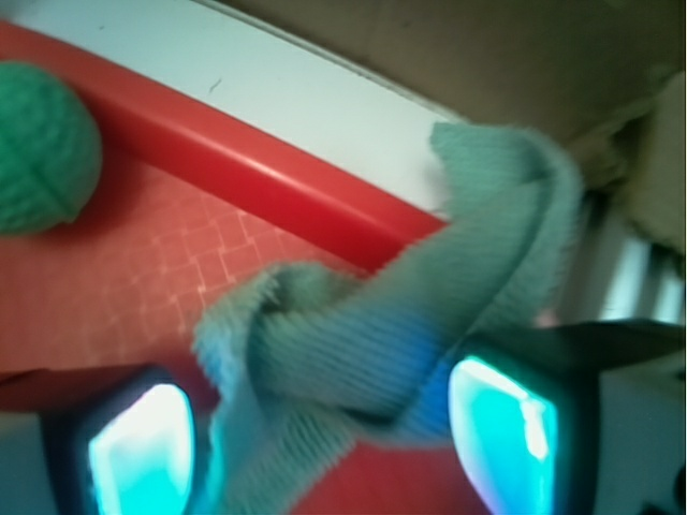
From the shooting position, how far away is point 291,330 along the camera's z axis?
75 millimetres

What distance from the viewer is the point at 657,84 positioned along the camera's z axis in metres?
0.077

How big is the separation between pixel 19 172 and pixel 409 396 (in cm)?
9.5

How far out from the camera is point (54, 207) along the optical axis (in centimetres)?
7.7

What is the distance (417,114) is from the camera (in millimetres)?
119

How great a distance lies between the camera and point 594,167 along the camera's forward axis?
0.104m

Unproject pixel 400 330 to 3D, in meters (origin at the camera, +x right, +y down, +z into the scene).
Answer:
(0.016, 0.015, 0.077)

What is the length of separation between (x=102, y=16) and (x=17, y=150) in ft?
0.259

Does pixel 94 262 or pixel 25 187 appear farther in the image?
pixel 94 262

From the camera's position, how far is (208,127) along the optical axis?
91 mm

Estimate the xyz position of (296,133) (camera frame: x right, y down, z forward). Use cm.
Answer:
(-0.9, -4.1, 11.3)

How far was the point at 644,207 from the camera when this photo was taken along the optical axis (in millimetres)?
97

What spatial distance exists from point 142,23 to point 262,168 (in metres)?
0.078

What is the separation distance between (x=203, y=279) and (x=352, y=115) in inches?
2.79

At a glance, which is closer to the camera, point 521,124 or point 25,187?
point 25,187

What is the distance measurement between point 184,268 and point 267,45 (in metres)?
0.080

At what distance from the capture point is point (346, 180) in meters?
0.092

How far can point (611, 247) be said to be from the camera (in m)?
0.101

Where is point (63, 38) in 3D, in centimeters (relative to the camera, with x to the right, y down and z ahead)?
(-9.0, -7.7, 11.0)
